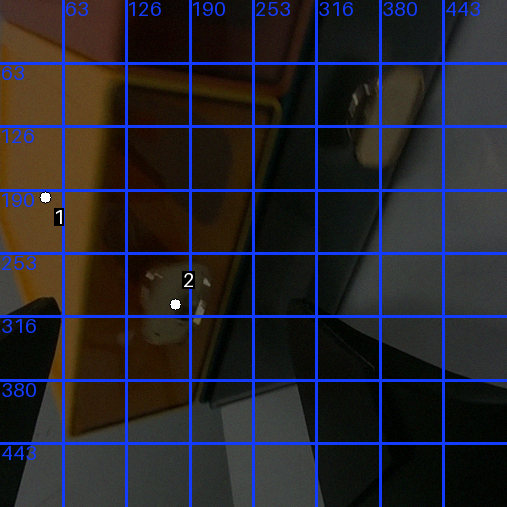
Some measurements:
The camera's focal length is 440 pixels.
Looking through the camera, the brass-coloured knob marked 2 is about 18 cm away.
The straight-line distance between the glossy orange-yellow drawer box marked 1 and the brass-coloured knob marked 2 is 10 cm.
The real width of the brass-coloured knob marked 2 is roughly 3 cm.
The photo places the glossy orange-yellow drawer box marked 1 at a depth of 23 cm.
